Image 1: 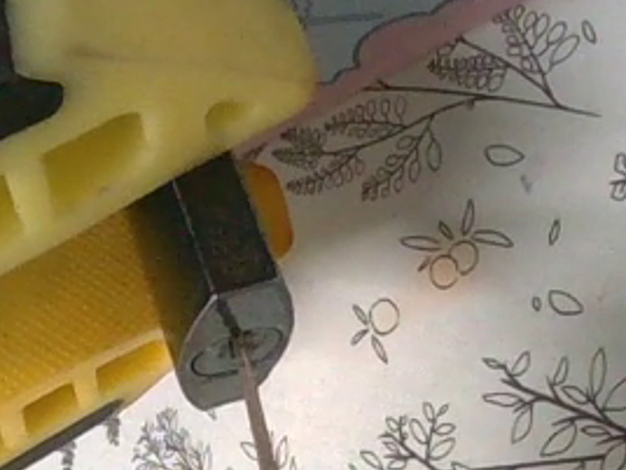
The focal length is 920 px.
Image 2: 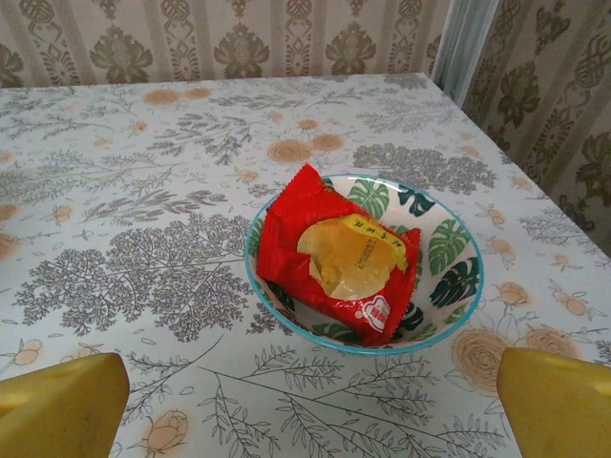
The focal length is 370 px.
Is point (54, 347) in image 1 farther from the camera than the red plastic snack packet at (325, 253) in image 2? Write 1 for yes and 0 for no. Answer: 0
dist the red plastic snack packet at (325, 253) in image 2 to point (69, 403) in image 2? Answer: 14.3 cm.
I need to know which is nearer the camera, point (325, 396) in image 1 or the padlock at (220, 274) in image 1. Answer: The padlock at (220, 274) in image 1.
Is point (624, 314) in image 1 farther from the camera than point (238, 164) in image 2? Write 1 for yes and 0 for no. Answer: 0
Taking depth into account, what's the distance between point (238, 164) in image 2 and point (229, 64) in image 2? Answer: 20.4 cm.
